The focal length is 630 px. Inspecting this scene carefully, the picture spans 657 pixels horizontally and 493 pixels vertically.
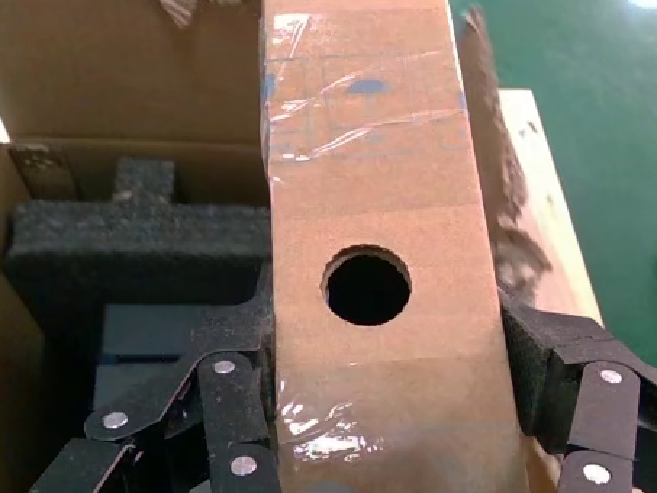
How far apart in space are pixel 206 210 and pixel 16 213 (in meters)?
0.129

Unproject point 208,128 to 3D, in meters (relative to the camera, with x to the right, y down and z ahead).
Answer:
(-0.087, -0.086, 0.467)

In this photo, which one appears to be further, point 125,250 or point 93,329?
point 93,329

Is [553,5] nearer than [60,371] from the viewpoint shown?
No

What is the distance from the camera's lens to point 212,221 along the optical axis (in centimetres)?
45.2

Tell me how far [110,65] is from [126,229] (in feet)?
0.353

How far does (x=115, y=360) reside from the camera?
489 mm

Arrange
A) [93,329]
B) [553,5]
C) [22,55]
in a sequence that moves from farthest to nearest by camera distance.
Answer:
[553,5]
[93,329]
[22,55]

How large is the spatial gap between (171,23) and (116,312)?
22.5 centimetres

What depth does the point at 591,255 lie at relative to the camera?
1.410 metres

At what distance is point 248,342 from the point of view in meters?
0.122

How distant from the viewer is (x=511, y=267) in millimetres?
301

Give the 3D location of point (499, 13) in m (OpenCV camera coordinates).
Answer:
(0.460, -0.624, 1.716)

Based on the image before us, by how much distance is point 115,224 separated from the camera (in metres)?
0.440

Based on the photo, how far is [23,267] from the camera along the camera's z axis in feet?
1.430

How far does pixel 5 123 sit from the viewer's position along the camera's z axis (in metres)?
0.446

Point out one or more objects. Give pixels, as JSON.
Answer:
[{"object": "box", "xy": [376, 213]}]

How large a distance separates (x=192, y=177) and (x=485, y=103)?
25.3 centimetres
